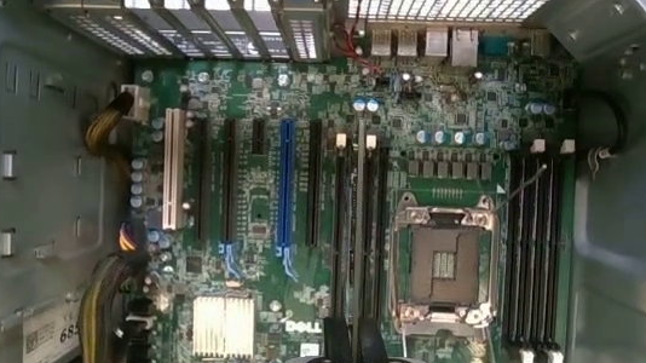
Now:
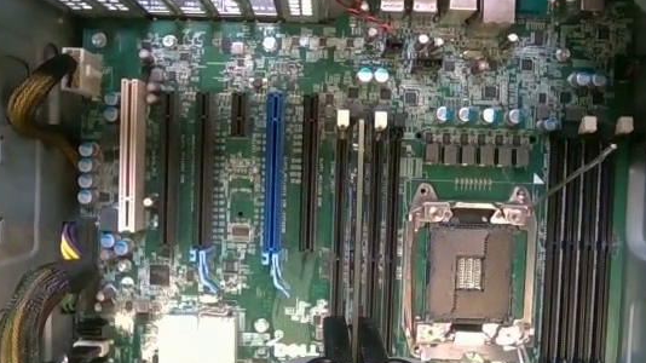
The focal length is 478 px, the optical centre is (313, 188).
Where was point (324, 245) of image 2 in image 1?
[326, 241]
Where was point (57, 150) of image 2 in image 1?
[115, 164]
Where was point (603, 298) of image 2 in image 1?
[553, 286]
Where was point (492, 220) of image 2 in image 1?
[463, 223]
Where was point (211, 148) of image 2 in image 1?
[235, 163]
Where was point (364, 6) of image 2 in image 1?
[358, 50]
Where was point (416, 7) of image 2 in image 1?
[400, 52]
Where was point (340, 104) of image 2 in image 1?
[339, 128]
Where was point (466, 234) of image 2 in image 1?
[441, 233]
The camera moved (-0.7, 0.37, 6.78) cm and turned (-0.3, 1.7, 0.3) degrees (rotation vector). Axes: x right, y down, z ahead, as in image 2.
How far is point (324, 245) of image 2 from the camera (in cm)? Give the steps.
Same point in image 1: (326, 241)
Lens distortion: small
With the camera's turn undone = (326, 241) rotated by (0.3, -1.7, -0.3) degrees = (312, 238)
Disparity in x = 312 - 324 = -12 px
Pixels from centre = 312 - 313 = -1 px
Depth = (focal length * move right - pixels from centre * move ahead) / disparity = (478 * (-0.7) - (-1) * 6.78) / (-12) = (-334.6 - (-6.78)) / (-12) = -327.82 / (-12) = 27.3 cm
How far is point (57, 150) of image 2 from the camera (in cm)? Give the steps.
Same point in image 1: (115, 164)
Lens distortion: small
With the camera's turn undone = (115, 164) rotated by (0.3, -1.7, -0.3) degrees = (98, 162)
Disparity in x = 98 - 57 = 41 px
Pixels from centre = 98 - 313 = -215 px
Depth = (focal length * move right - pixels from centre * move ahead) / disparity = (478 * (-0.7) - (-215) * 6.78) / 41 = (-334.6 - (-1457.7)) / 41 = 1123.1 / 41 = 27.4 cm
